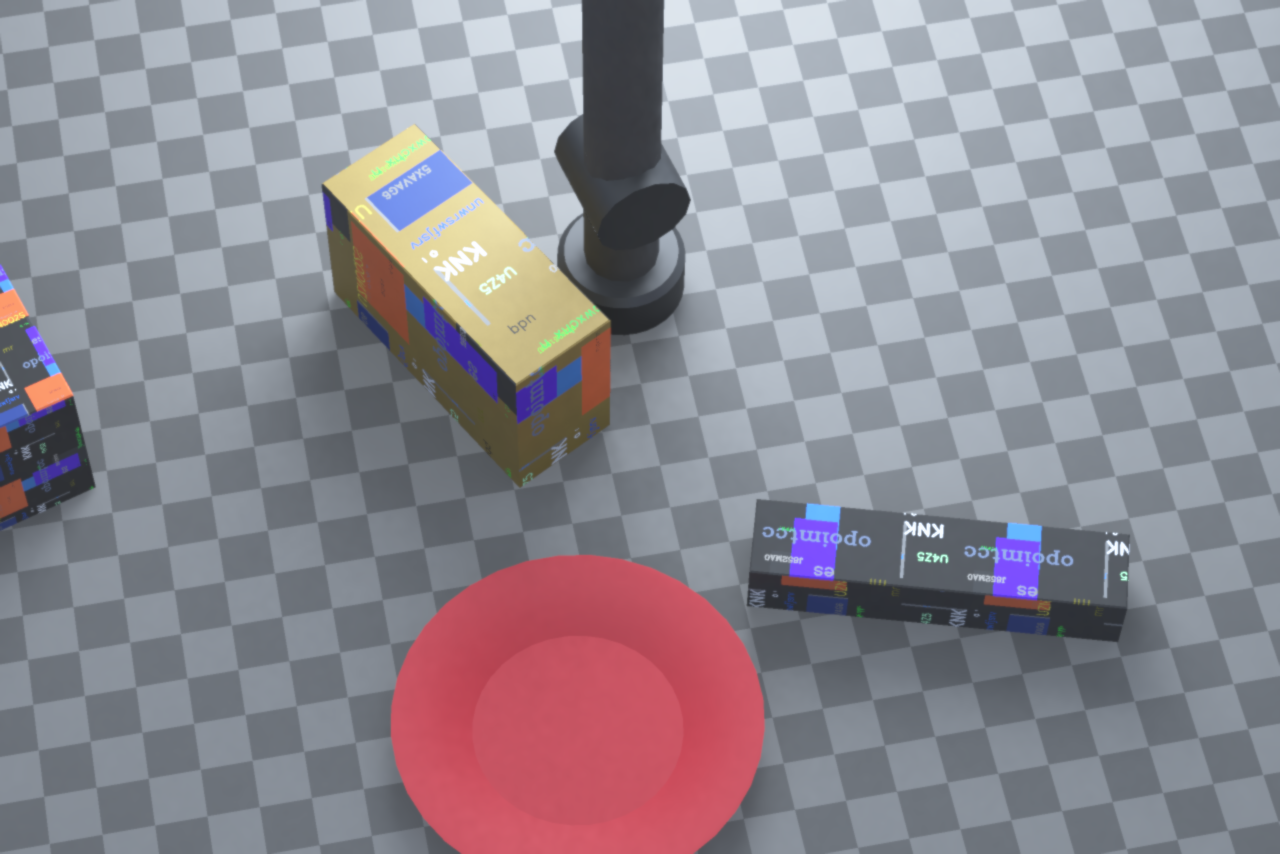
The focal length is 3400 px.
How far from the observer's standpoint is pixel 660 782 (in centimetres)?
173.9

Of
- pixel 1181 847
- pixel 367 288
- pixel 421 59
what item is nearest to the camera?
pixel 1181 847

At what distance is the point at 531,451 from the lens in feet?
5.946

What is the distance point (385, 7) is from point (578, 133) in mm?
253

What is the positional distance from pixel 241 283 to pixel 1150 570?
0.527 meters

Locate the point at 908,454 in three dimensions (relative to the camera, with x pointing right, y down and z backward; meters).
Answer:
(0.146, 0.015, -1.849)

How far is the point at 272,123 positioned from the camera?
1962mm

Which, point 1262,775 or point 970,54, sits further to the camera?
point 970,54

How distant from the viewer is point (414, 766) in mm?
1730

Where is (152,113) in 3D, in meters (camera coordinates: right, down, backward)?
(-0.282, -0.181, -1.965)

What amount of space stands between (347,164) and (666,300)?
21.3 cm

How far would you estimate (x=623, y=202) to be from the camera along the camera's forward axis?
1782 millimetres

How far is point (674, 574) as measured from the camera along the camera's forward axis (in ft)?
5.931

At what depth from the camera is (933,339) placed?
1.888 metres

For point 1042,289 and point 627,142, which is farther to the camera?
point 1042,289

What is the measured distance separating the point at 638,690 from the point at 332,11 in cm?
48.5

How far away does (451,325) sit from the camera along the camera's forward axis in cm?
177.3
